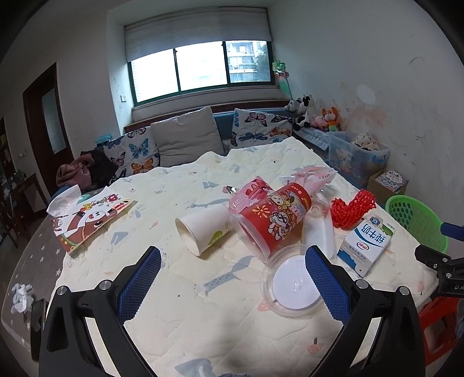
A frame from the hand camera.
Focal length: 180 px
Which is it in the photo: is the milk carton located at 363,246 to the left or to the right of the white paper cup located at 200,228?
right
With the quilted bed cover located at 195,325 as reference, answer right or left: where is the milk carton located at 363,246 in the image?
right
Using the quilted bed cover located at 195,325 as the origin, is the milk carton located at 363,246 up or down along the image's vertical axis?
up
The white paper cup located at 200,228 narrower than 30 millimetres? Yes or no?
no
The white paper cup located at 200,228 is the goal: which vertical direction on screen gets the quilted bed cover located at 195,325 there?
up
In the picture, would the red printed cup located at 263,224 be moved right or left to get to the milk carton located at 363,246?
right
Where is the red printed cup located at 263,224 vertically in the frame compared to the quilted bed cover located at 195,325, up or down?
up
